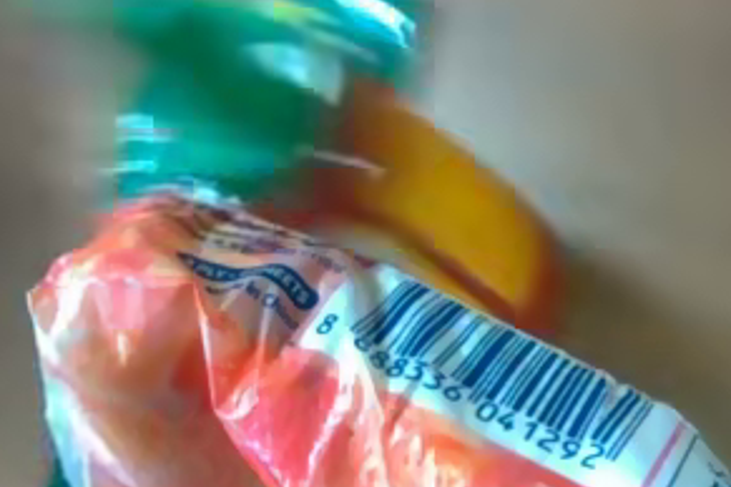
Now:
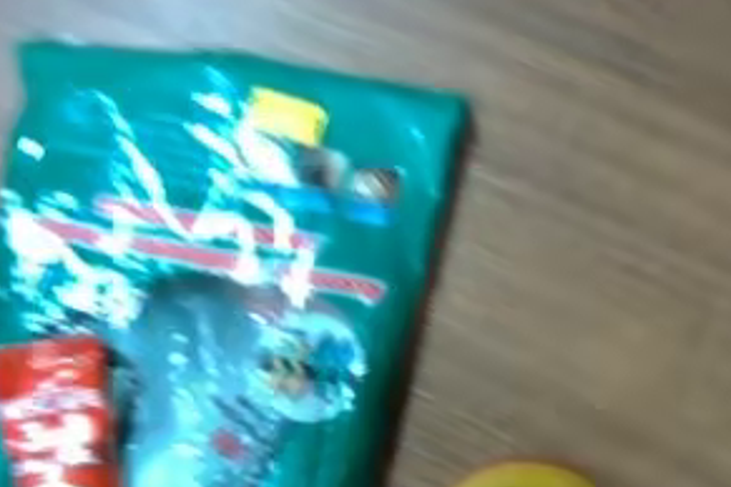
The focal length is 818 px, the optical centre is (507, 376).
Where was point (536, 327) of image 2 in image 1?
[487, 124]
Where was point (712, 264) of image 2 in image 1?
[618, 46]
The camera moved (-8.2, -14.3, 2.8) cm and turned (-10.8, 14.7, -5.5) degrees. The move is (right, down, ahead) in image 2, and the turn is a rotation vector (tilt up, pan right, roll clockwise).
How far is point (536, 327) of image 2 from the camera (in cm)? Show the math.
Match in image 1: (487, 124)
Lens distortion: small
Without the rotation = (487, 124) rotated by (10.8, -14.7, 5.5) degrees = (296, -84)
Parallax in y = -84 - 327 = -411 px
Pixels from centre = -84 - 376 = -460 px
Depth = (focal length * move down - pixels from centre * move ahead) / parallax = (818 * (-14.3) - (-460) * 2.8) / (-411) = (-11697.4 - (-1288)) / (-411) = -10409.4 / (-411) = 25.3 cm
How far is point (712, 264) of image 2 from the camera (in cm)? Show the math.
Match in image 1: (618, 46)
Lens distortion: small
Without the rotation = (618, 46) rotated by (10.8, -14.7, 5.5) degrees = (449, -144)
Parallax in y = -144 - 264 = -408 px
Pixels from centre = -144 - 376 = -520 px
Depth = (focal length * move down - pixels from centre * move ahead) / parallax = (818 * (-14.3) - (-520) * 2.8) / (-408) = (-11697.4 - (-1456)) / (-408) = -10241.4 / (-408) = 25.1 cm
